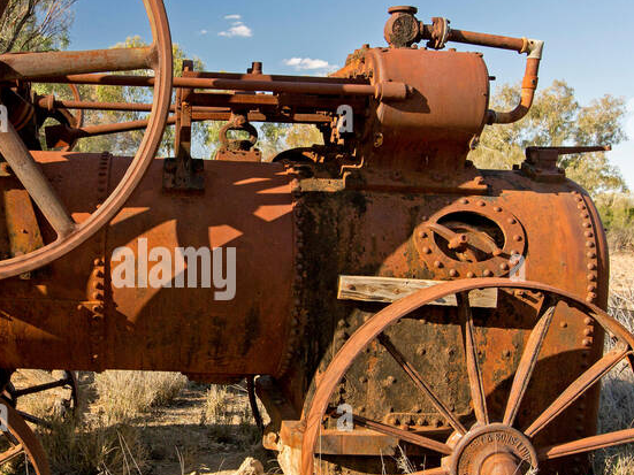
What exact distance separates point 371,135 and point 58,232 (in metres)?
1.85

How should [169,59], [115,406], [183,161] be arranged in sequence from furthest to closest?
[115,406]
[183,161]
[169,59]

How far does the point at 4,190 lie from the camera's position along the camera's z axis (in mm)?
3222

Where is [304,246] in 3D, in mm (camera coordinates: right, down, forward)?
(-94, 64, 3733)

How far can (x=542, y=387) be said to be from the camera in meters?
4.04

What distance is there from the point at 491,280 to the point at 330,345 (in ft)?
2.94

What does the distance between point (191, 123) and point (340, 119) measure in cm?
87

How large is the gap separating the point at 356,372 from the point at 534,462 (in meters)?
1.03

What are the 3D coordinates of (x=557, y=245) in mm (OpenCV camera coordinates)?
(1315, 80, 4123)

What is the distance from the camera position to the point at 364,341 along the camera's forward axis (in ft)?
11.4

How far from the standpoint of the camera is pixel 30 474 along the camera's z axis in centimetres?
441

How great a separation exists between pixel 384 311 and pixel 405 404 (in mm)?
622

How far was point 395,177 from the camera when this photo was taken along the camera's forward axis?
3991 millimetres

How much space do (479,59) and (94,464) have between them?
3719 millimetres

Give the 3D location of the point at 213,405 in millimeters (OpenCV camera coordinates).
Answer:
(-1061, 1722, 6423)

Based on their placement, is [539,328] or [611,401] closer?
[539,328]

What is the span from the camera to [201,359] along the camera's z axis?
11.8ft

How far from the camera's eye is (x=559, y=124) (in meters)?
32.0

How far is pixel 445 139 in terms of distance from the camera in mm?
3966

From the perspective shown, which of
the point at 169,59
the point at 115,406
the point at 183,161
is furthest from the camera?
the point at 115,406

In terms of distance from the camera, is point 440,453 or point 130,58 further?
point 440,453

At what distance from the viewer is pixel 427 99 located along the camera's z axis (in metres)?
3.88

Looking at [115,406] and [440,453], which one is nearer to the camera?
[440,453]
